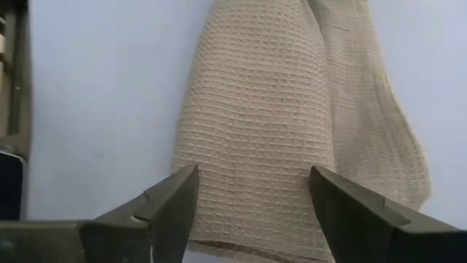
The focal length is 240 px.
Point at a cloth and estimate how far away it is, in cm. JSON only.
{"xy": [290, 107], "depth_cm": 12.3}
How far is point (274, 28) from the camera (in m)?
0.136
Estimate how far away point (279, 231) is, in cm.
11.1
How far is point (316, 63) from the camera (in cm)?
13.3
